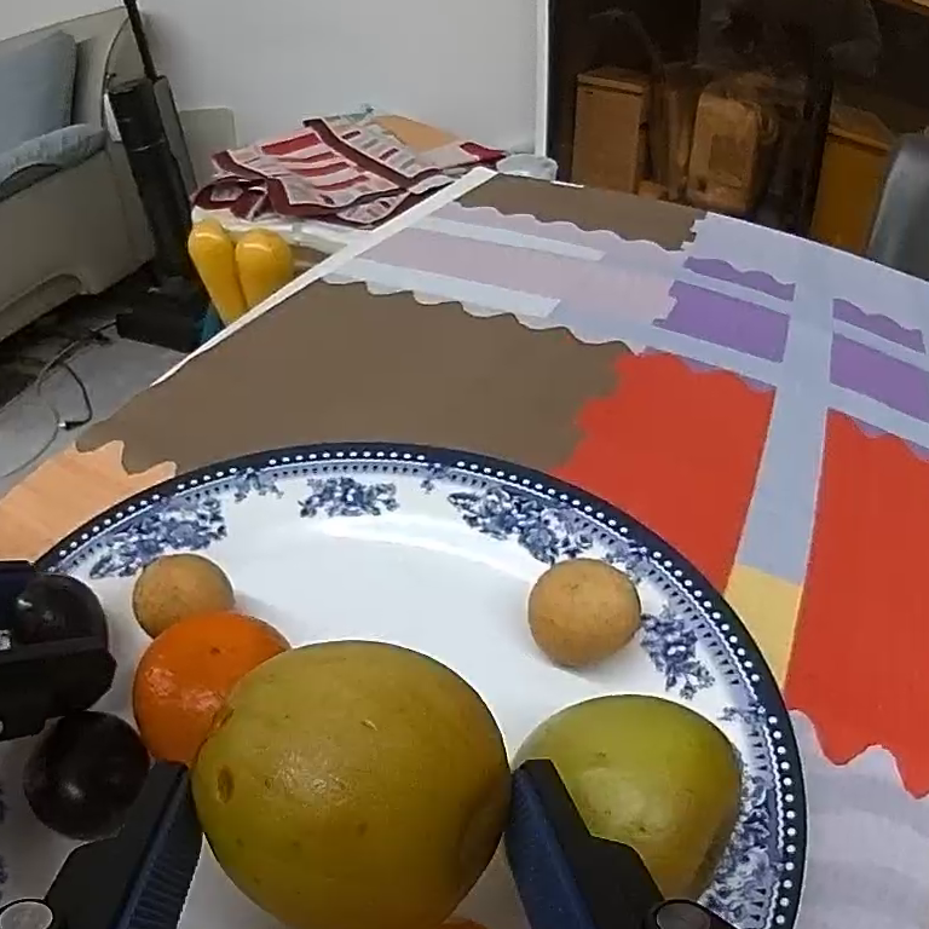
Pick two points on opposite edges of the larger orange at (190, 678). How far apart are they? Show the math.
Real size ≈ 3.5 cm
Opposite edges: (142, 737), (244, 614)
Size in pixels = √((244 − 142)² + (737 − 614)²) = 160 px
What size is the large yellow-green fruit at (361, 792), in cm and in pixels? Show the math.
Real size ≈ 4.3 cm
Opposite edges: (221, 716), (488, 861)
Size in pixels = √((488 − 221)² + (861 − 716)²) = 304 px
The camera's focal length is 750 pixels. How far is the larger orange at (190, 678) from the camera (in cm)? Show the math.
Distance from the camera = focal length × real size ÷ size in pixels = 750 × 3.5 ÷ 160 = 16.4 cm
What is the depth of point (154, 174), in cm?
157.0
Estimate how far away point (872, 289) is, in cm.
36.9
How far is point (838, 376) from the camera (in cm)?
29.2
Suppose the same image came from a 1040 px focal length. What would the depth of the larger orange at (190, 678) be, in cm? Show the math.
Distance from the camera = focal length × real size ÷ size in pixels = 1040 × 3.5 ÷ 160 = 22.8 cm
